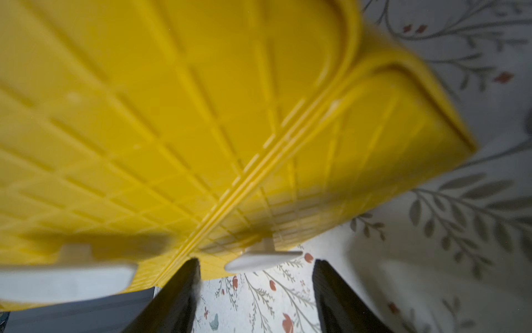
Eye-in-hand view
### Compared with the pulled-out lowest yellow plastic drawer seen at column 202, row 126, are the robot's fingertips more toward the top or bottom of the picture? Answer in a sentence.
The robot's fingertips are closer to the bottom edge than the pulled-out lowest yellow plastic drawer seen at column 202, row 126.

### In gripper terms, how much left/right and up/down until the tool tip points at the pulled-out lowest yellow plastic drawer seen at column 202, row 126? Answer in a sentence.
Move the gripper 1.2 centimetres left and 7.7 centimetres up.

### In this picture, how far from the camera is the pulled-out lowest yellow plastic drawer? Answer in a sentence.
The camera is 3.8 centimetres from the pulled-out lowest yellow plastic drawer.

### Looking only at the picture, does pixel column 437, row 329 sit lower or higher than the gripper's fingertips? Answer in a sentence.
In the picture, pixel column 437, row 329 appears lower than the gripper's fingertips.

